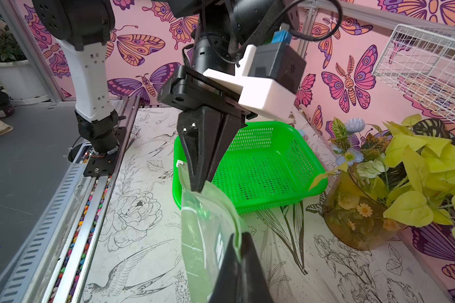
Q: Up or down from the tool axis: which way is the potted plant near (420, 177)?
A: Down
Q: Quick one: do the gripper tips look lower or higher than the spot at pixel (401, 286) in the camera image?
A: Higher
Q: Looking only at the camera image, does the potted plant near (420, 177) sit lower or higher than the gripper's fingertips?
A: Higher
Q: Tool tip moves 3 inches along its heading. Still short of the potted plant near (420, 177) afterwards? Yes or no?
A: Yes
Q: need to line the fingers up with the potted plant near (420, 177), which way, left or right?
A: right
